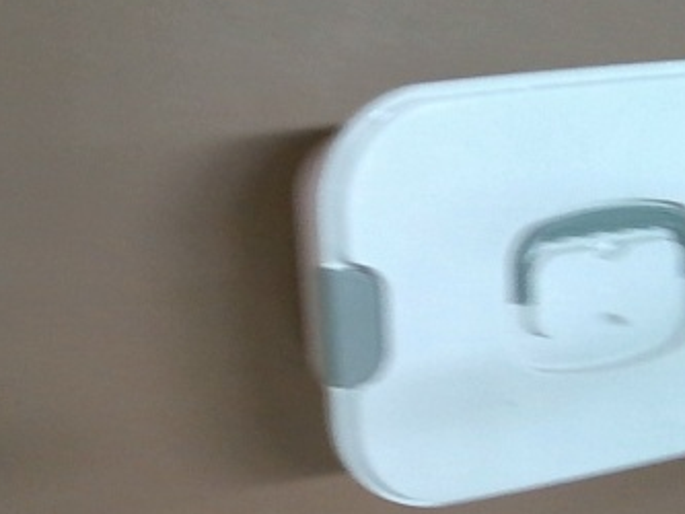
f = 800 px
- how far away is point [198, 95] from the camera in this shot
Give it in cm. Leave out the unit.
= 53.7
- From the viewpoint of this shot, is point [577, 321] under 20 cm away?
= no
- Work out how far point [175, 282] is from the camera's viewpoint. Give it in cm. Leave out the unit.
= 54.9
